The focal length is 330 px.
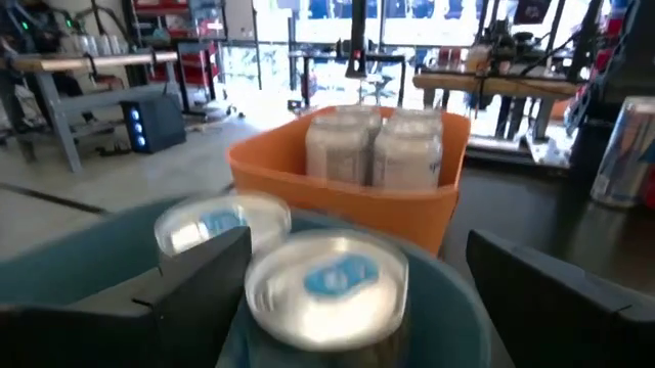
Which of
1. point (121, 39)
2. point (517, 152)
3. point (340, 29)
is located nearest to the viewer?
point (517, 152)

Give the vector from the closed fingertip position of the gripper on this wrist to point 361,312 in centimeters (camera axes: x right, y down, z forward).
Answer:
(-0.2, 1.4, -2.3)

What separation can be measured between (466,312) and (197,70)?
5.155m

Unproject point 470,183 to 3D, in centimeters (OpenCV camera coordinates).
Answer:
(21.6, -0.6, 51.2)

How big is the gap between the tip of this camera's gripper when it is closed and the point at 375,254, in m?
0.005

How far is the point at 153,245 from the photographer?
0.186 metres

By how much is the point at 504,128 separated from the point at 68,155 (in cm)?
381.9

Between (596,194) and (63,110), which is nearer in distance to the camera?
(596,194)

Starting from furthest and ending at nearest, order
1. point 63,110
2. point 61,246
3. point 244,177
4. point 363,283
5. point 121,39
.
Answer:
point 121,39
point 63,110
point 244,177
point 61,246
point 363,283

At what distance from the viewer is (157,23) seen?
420.6 cm

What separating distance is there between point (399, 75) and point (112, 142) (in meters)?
3.429

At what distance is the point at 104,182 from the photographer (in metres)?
2.554

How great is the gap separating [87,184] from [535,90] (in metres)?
3.040

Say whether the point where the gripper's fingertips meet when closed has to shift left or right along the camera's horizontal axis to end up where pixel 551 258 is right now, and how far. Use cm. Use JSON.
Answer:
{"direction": "right", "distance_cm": 4.5}

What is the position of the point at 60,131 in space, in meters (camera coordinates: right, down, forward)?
(-2.147, -0.447, 2.611)

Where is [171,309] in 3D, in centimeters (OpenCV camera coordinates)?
(-3.1, 2.3, 6.3)

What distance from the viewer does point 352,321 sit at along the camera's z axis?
0.276 feet

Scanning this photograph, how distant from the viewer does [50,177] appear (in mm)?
2634

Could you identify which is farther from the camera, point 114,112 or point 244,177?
point 114,112

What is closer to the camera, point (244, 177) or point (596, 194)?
point (244, 177)

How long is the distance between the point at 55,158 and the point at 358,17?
3067 mm

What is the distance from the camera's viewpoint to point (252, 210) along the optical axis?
0.136m

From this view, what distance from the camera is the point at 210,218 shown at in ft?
0.427

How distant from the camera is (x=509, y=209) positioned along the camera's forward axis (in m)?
0.435

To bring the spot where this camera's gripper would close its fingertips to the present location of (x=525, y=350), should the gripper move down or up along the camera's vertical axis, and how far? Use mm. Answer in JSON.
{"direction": "down", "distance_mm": 21}

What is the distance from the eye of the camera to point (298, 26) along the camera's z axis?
4622mm

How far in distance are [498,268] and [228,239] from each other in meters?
0.074
